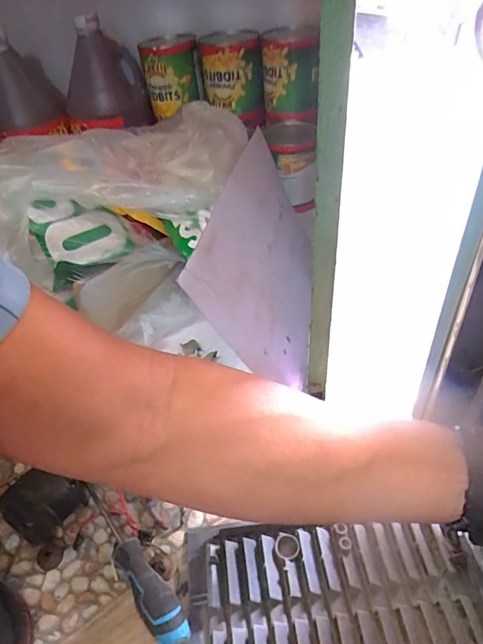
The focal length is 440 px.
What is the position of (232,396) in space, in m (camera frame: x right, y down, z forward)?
(-0.006, 0.049, 0.291)

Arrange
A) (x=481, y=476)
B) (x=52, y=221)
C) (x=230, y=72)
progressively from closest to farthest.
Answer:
(x=481, y=476) → (x=52, y=221) → (x=230, y=72)

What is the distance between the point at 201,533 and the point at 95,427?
0.28 metres

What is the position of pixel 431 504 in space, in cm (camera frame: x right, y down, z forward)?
(12.6, 12.1, 29.0)

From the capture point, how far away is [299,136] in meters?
0.75

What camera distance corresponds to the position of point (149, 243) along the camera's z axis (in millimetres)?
483

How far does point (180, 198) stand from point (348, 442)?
0.915ft

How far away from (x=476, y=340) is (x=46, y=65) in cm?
84.6

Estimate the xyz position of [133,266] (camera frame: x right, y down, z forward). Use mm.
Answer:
(-118, -61, 481)

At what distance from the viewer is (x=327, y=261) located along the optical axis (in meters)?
0.32

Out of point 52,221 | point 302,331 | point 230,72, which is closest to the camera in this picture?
point 52,221

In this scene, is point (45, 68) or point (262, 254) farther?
point (45, 68)

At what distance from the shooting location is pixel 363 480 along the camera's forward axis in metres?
0.28

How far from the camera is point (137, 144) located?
0.45 m

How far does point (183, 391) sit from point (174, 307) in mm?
270

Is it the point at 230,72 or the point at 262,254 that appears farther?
the point at 230,72

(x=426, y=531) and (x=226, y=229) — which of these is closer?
(x=226, y=229)

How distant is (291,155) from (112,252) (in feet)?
1.13

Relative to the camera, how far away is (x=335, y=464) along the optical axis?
28.3 centimetres

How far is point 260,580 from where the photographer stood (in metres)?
0.42

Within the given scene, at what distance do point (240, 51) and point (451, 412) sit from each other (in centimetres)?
59.6

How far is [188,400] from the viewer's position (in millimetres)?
283

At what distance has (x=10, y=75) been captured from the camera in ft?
2.37
